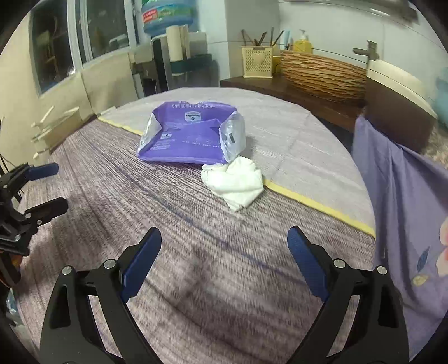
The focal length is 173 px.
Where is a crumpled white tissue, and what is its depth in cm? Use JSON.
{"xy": [235, 184], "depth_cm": 18.3}
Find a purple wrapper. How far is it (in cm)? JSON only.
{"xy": [190, 137], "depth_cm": 23.9}
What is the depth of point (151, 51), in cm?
53.9
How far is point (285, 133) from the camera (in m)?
0.285
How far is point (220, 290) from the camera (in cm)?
12.4
